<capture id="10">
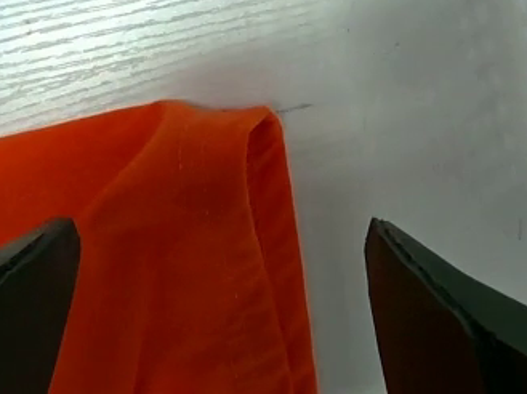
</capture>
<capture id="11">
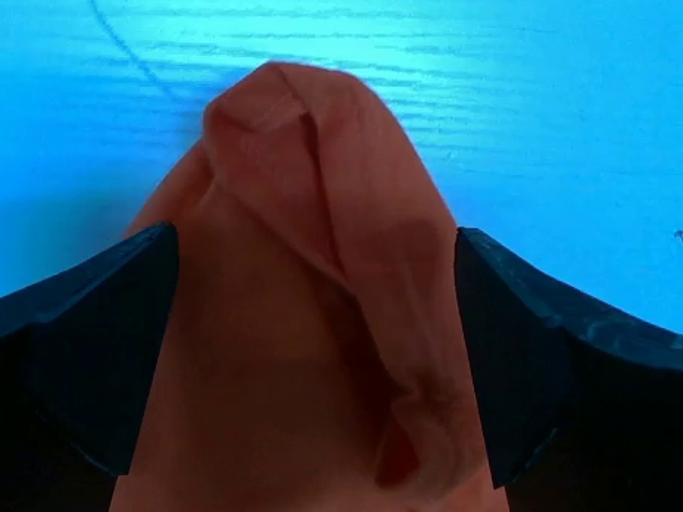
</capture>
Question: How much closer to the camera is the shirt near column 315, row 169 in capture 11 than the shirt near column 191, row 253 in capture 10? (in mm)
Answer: 28 millimeters

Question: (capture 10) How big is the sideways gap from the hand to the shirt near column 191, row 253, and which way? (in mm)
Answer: 10 millimeters left

